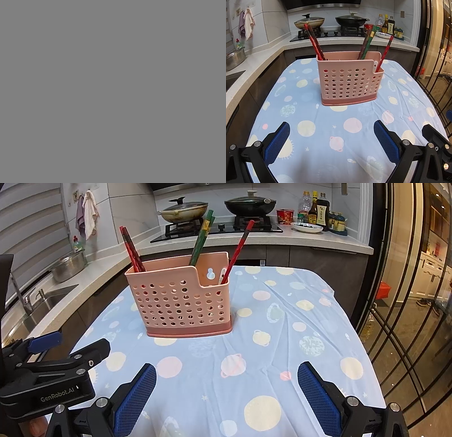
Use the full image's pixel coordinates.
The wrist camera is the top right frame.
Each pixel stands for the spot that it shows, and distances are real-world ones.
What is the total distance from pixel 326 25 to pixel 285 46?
68.7 cm

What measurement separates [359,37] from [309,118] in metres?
0.776

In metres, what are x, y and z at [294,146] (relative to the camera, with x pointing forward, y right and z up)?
(0.206, -0.105, -0.133)

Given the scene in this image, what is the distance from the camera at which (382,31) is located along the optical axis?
102.4 cm

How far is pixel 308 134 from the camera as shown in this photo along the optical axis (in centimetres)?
23.4

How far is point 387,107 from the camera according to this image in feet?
0.999

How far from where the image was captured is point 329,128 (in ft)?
0.828

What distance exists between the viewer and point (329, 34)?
0.877 meters

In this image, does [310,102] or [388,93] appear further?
[388,93]

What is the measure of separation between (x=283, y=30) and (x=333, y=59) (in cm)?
106.2

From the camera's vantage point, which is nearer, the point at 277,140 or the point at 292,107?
the point at 277,140

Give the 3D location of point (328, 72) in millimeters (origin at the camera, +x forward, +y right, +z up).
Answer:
(240, -23, 44)

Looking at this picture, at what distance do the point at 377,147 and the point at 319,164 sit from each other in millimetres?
141

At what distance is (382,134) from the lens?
88mm

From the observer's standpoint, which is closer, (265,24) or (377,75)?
(377,75)

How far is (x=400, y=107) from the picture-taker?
30.3cm

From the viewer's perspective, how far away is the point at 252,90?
0.378m
